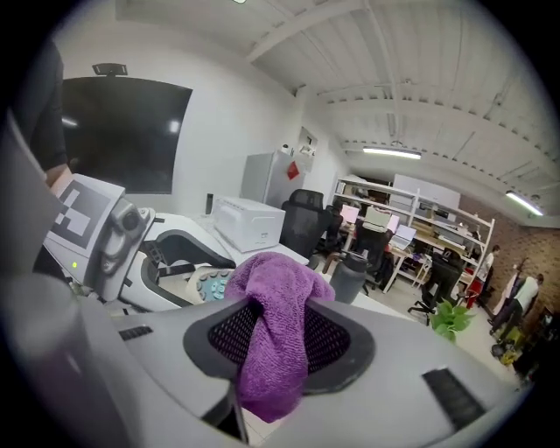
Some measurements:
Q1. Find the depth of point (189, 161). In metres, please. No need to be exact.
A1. 1.05 m from the camera.

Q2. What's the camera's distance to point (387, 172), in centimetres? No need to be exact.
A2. Close to 298 cm.

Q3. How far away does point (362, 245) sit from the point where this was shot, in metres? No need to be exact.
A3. 1.68 m from the camera.

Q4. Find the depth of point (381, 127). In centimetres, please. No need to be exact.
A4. Approximately 184 cm.

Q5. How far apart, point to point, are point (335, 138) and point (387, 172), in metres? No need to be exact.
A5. They're about 1.80 m apart.

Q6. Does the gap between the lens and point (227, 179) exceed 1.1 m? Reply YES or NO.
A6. YES.

